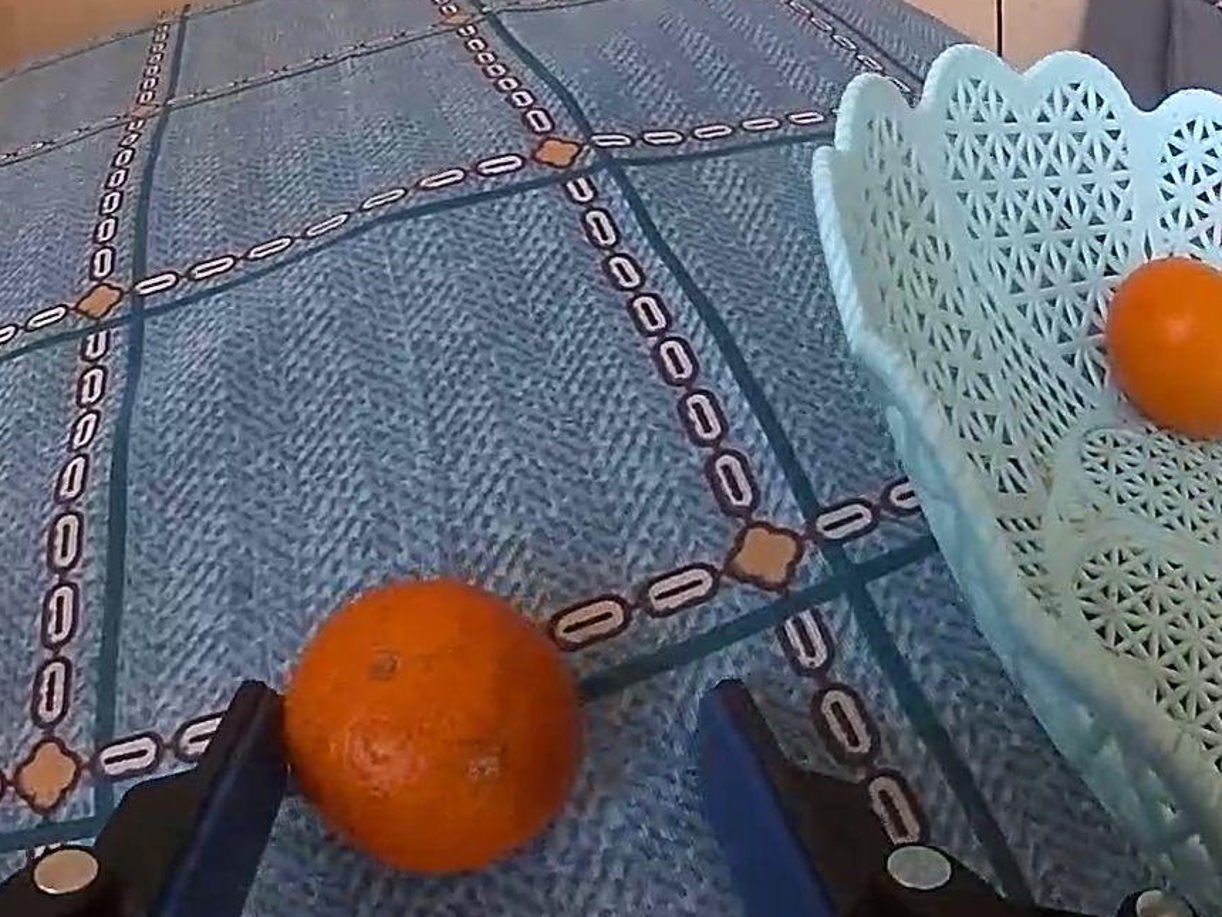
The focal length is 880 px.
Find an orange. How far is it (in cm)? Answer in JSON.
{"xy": [426, 720], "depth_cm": 9.9}
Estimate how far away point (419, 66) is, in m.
0.278
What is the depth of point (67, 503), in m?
0.163
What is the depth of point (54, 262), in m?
0.223
